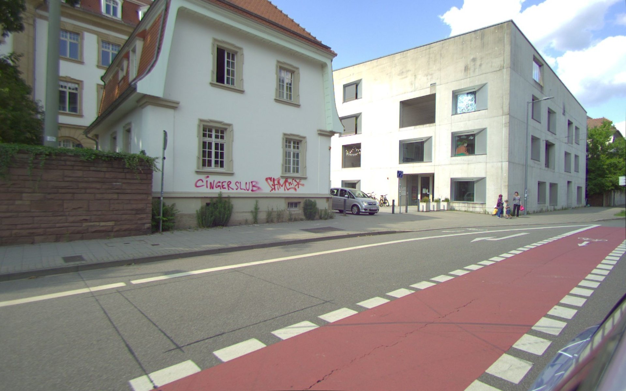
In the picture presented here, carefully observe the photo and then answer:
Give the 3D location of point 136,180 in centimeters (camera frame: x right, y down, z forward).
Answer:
(-520, -34, 978)

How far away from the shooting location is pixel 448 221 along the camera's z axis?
1735cm

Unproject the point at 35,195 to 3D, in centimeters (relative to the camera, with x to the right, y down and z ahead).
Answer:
(-697, 8, 826)

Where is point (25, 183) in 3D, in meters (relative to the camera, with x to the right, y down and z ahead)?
(-7.12, -0.19, 8.12)

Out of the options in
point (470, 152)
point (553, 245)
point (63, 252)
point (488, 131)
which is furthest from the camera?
point (470, 152)

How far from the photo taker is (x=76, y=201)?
348 inches

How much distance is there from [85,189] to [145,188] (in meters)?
1.54

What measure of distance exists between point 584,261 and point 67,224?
1286 cm

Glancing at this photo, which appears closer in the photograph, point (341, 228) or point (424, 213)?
point (341, 228)

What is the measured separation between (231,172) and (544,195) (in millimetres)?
30081

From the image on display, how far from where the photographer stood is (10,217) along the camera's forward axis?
7.97 meters

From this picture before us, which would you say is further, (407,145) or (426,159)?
(407,145)

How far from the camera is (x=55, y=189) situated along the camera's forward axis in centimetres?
854

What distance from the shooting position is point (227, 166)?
1279 centimetres

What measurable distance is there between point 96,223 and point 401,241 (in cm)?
901

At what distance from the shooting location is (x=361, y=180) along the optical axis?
1313 inches

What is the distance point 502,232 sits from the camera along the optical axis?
13.2 metres

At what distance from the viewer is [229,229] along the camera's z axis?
11411 millimetres

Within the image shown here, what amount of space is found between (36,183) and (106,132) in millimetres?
9494

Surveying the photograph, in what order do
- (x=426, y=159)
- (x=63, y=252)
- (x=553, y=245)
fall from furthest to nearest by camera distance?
(x=426, y=159) → (x=553, y=245) → (x=63, y=252)

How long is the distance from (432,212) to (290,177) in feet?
39.4

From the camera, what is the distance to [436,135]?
28520 millimetres

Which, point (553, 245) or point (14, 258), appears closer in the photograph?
point (14, 258)
